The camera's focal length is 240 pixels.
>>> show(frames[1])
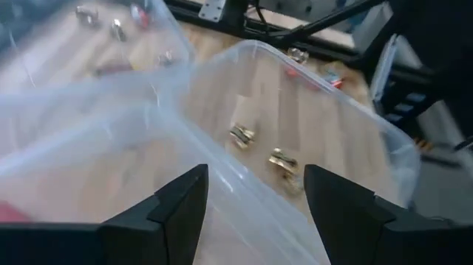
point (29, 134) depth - 33.5 cm
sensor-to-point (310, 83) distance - 55.0 cm
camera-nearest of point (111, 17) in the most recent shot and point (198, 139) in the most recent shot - point (198, 139) in the most recent shot
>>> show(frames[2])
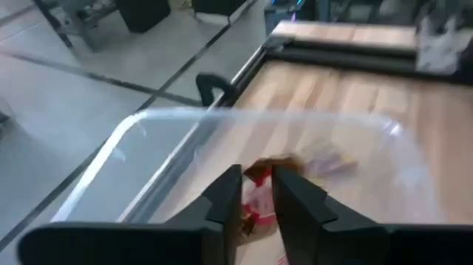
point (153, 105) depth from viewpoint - 209.4 cm
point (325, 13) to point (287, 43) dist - 117.4 cm
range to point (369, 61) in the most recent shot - 44.8 cm
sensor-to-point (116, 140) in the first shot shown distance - 36.0 cm
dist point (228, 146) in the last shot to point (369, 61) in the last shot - 31.2 cm
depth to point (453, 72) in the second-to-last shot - 61.2 cm
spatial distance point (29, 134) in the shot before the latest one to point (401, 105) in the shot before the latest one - 84.6 cm
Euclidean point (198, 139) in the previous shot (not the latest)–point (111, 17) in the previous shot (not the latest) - 48.0 cm
